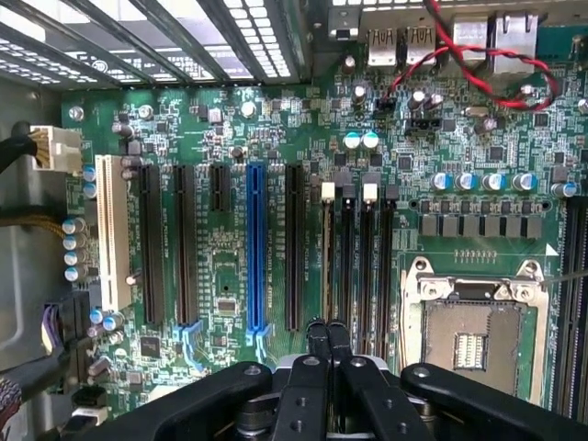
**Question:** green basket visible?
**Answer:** No

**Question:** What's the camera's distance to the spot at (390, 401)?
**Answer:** 8.4 cm

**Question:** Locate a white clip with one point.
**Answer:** (328, 192)

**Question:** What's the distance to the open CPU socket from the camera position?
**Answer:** 19.3 cm

